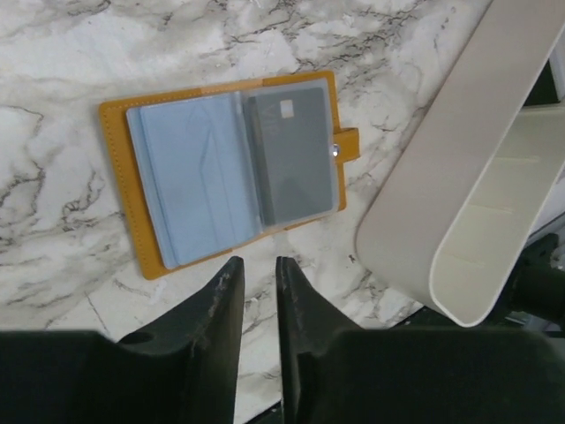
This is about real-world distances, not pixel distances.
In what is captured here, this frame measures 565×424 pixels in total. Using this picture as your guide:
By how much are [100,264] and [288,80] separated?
162 mm

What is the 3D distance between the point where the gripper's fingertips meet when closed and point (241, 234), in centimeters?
10.2

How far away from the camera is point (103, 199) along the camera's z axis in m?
0.208

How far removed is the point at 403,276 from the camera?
0.277 m

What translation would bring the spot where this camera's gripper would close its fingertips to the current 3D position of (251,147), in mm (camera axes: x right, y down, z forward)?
(-12, -61, 90)

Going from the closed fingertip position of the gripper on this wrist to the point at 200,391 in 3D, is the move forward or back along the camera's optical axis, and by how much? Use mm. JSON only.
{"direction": "back", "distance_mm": 71}

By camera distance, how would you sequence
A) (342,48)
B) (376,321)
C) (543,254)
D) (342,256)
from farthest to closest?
(543,254), (376,321), (342,256), (342,48)

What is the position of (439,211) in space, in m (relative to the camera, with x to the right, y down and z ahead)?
(0.109, 0.000, 0.266)

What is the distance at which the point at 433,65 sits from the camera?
330 mm

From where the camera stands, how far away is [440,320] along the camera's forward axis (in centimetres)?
40.0

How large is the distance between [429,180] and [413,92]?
0.278 ft

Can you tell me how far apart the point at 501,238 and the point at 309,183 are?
0.187 metres

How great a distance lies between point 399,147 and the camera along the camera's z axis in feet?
1.074

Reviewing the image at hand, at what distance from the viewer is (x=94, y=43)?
0.629ft

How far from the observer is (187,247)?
0.754 feet

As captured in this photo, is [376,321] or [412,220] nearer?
[412,220]

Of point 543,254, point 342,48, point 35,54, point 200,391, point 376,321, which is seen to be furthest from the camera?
point 543,254

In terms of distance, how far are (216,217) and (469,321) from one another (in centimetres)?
21.1

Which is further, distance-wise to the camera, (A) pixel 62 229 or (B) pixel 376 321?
(B) pixel 376 321

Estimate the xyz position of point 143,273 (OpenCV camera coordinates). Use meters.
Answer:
(-0.082, 0.036, 0.224)

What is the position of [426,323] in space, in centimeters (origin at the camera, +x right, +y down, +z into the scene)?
(14.9, 11.6, 39.3)

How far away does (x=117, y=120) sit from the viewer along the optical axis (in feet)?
0.651

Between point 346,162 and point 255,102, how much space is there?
0.312 feet

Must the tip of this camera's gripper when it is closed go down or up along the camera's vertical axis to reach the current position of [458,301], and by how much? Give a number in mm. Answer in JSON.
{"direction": "down", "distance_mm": 54}

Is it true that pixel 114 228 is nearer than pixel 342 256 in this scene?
Yes

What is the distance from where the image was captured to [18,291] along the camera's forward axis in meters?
0.195

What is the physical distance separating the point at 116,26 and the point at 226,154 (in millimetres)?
87
